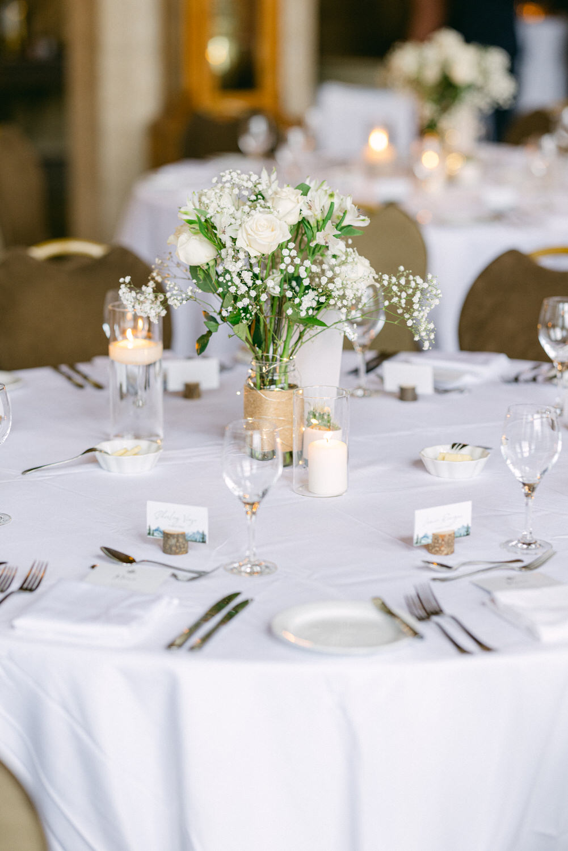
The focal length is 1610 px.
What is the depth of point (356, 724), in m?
1.753
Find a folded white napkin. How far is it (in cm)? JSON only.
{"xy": [92, 614], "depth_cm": 181.3}
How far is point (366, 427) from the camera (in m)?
2.494
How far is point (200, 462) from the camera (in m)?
2.315
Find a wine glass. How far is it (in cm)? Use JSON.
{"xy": [251, 479], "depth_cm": 190.1}
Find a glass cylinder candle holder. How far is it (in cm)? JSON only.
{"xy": [135, 375], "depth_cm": 238.7}
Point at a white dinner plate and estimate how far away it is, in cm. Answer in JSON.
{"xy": [339, 627], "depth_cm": 180.2}
